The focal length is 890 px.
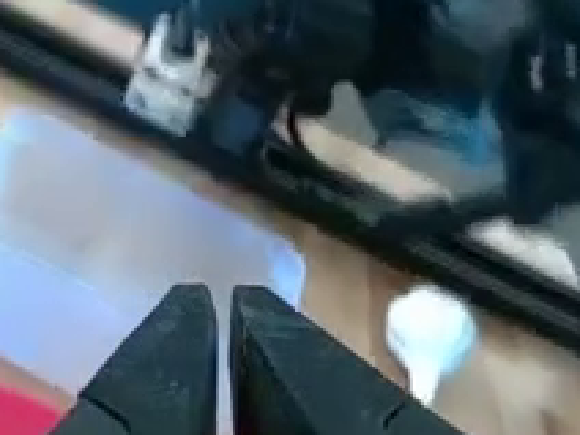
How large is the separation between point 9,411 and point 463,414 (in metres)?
0.344

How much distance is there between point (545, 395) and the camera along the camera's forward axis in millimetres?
669

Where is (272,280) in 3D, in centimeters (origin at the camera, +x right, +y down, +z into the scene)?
(-1.2, 3.5, 51.2)

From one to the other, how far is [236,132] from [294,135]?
81mm

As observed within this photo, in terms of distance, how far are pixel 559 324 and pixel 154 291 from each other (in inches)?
13.94

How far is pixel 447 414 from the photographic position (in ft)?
1.930

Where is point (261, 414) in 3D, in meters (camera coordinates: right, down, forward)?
(-0.003, 0.019, 0.085)

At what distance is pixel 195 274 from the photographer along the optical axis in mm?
534

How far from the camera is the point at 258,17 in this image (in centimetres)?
62.4

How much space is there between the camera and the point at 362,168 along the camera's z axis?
79.3cm

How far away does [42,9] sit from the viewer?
0.726 metres

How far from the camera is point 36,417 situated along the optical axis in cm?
33.6

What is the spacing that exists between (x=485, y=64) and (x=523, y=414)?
292mm

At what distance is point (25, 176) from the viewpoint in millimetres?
494

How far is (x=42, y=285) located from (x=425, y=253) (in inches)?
14.78

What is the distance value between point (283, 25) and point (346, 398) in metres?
0.551

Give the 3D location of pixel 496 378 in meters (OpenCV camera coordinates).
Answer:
(0.139, 0.111, 0.651)

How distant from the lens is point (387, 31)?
1.994 ft
